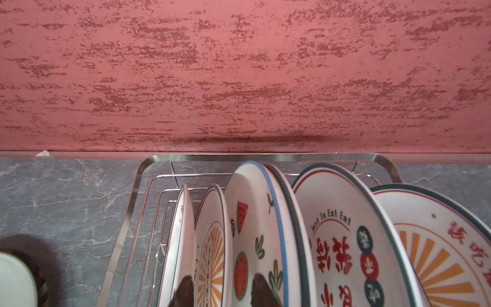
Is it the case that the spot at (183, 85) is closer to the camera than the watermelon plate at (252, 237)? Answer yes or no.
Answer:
No.
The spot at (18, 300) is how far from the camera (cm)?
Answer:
Roughly 24.0 centimeters from the viewpoint.
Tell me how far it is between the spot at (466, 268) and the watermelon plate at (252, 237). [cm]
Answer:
15.5 centimeters or so.
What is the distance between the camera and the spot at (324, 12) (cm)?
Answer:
Approximately 25.7 centimeters.
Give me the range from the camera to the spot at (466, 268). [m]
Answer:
Depth: 0.180 meters.
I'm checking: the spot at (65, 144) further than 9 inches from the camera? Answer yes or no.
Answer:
Yes.
